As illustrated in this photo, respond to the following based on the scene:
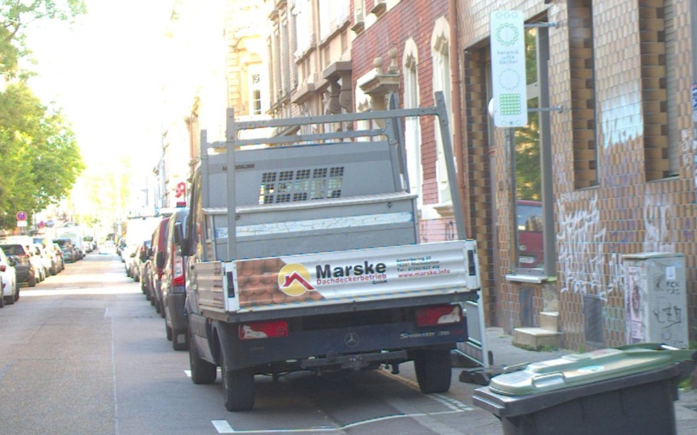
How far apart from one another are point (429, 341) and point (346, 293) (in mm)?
913

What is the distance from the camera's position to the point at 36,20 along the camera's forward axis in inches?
2961

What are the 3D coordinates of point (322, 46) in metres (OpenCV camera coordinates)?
(-0.60, -3.96, 49.98)

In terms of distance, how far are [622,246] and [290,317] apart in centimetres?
451

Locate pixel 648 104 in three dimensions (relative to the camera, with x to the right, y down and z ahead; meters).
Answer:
(2.68, -1.01, 19.10)

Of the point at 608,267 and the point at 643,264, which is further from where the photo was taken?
the point at 608,267

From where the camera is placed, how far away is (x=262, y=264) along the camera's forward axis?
17.0 m

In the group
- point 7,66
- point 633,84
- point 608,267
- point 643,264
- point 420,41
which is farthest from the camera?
point 7,66

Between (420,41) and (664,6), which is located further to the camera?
(420,41)

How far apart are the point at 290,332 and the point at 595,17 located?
6086 millimetres

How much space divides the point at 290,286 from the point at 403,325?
109 cm

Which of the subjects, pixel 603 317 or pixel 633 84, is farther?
pixel 603 317

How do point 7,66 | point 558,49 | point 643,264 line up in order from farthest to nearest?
point 7,66, point 558,49, point 643,264

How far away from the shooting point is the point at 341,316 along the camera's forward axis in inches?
783

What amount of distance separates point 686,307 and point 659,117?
7.55 feet

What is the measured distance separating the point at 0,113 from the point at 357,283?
61.5 meters

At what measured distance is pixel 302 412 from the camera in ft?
58.3

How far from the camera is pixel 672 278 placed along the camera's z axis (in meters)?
17.0

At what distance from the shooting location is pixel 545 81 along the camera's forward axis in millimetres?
22090

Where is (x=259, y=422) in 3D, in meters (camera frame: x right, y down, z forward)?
(-0.71, 1.63, 17.05)

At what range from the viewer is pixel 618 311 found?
20794 mm

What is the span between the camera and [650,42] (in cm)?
1906

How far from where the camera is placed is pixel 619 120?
66.2 ft
